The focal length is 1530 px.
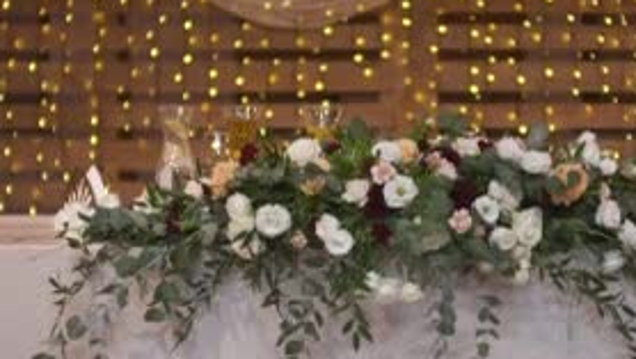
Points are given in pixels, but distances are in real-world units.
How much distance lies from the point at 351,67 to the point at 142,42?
91 cm

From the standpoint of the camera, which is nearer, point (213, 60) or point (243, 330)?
point (243, 330)

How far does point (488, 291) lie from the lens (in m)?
2.54

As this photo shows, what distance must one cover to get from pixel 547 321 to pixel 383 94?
13.4 ft

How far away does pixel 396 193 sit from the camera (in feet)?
7.95

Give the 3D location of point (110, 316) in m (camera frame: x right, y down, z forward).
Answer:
(-0.34, 0.23, 2.58)

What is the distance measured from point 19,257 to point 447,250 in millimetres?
725

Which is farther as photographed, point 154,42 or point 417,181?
point 154,42

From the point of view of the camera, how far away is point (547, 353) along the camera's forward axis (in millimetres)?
2562

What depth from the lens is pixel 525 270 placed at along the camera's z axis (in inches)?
95.2

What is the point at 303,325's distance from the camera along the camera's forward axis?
244 cm

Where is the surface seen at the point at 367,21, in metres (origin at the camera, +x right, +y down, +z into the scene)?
(0.21, -0.68, 6.61)

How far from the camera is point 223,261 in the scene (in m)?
2.49

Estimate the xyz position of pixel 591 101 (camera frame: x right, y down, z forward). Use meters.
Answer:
(1.23, -0.35, 6.80)

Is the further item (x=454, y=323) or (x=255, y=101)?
(x=255, y=101)

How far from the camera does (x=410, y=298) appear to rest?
7.84ft

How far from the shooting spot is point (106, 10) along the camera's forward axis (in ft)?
22.0

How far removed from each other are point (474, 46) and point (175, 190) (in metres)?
4.13

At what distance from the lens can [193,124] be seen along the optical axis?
3.15m

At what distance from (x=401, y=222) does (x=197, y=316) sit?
1.29ft

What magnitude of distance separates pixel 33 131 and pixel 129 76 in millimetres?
521
